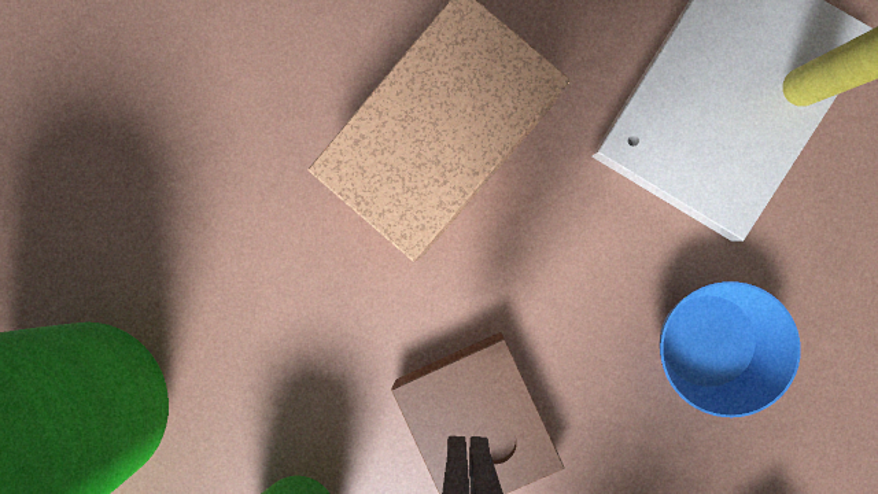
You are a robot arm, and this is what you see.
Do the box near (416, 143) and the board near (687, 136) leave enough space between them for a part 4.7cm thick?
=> no
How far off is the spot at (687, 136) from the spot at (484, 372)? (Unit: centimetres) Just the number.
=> 13.8
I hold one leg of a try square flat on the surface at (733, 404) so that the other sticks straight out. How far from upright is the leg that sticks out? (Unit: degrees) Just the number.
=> 67
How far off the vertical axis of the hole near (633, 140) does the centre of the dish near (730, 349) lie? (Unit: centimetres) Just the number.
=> 9.7
